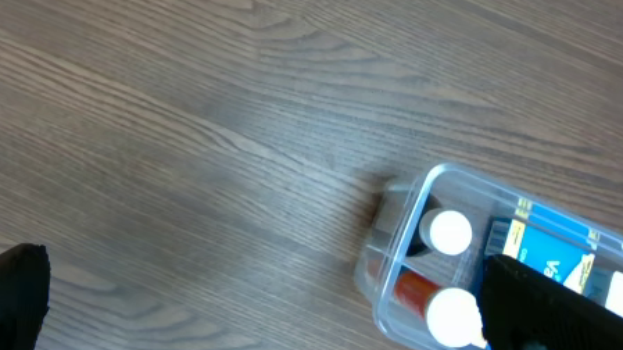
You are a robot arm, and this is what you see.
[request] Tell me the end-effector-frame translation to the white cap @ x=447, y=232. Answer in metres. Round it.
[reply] right 0.13; down 0.14; forward 0.17
